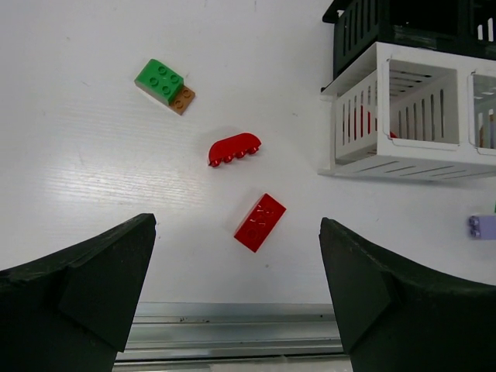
1. To place the red lego @ x=267, y=212 at the green lego @ x=156, y=79, which direction across the image would it travel, left or right?
left
2. Is the green lego @ x=156, y=79 small enough across to fit between gripper fingers set to 1 in? (Y/N)
N
3. Does the red lego @ x=267, y=212 measure under 2 in across? (Y/N)
Y
